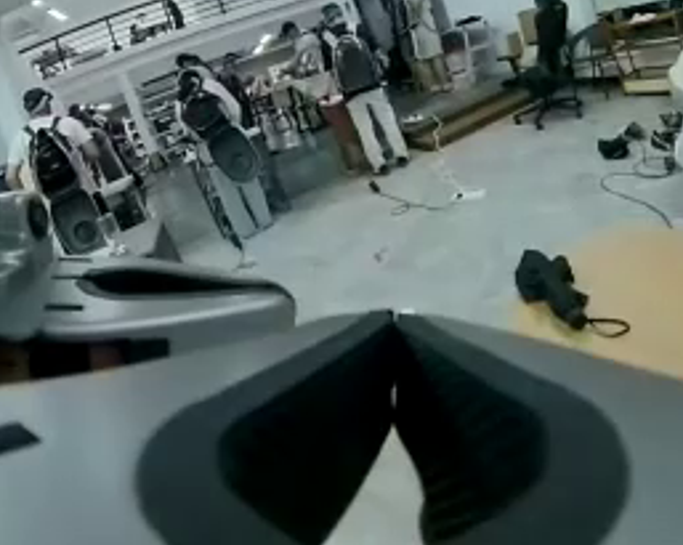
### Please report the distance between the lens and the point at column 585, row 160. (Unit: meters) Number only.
2.136

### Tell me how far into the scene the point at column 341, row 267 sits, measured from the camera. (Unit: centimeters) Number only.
234.0

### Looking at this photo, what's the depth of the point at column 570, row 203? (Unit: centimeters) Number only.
187.2

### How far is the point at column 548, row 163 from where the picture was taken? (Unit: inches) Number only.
91.6

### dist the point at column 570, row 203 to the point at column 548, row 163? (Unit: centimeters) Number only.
59.6

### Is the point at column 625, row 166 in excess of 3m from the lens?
No

